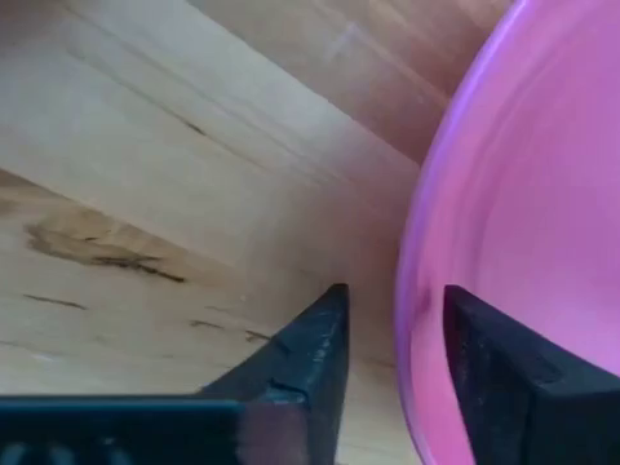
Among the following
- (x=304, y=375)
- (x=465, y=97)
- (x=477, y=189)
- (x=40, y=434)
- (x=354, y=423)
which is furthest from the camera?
(x=354, y=423)

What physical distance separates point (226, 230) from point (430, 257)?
0.049 meters

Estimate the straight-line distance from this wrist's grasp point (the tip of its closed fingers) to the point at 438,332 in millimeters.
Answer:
14

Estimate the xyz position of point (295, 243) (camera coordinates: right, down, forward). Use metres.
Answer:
(-0.003, 0.003, 0.104)

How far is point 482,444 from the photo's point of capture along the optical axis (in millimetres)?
76

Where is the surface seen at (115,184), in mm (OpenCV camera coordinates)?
(-39, -10, 90)

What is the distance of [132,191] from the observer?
0.091 metres

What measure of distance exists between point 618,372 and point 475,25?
12.9 centimetres

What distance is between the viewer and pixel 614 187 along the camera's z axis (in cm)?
11.3

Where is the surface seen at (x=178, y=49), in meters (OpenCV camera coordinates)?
(-0.025, -0.036, 0.085)

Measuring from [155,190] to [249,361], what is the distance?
4.4cm

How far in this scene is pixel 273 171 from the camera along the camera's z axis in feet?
0.318

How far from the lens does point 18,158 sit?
8.5cm

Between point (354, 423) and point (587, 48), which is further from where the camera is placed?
point (354, 423)

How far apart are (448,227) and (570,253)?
0.153 feet

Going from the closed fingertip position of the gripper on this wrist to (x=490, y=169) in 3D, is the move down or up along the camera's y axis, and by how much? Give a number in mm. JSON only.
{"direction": "up", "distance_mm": 35}

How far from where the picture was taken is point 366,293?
0.374 ft

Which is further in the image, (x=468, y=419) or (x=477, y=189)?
(x=477, y=189)

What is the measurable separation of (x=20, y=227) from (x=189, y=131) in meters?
0.038

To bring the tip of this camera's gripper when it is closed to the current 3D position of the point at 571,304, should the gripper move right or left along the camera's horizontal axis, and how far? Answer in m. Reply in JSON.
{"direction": "right", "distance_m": 0.061}

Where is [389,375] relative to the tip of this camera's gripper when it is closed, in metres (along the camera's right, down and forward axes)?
(0.002, 0.025, 0.019)

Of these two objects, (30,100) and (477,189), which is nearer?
(30,100)

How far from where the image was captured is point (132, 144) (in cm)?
8.8

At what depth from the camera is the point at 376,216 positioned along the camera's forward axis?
0.107 metres

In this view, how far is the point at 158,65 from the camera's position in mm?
85

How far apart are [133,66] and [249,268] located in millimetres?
49

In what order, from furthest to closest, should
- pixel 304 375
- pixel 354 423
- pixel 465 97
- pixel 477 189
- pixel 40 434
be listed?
pixel 354 423 → pixel 477 189 → pixel 465 97 → pixel 304 375 → pixel 40 434
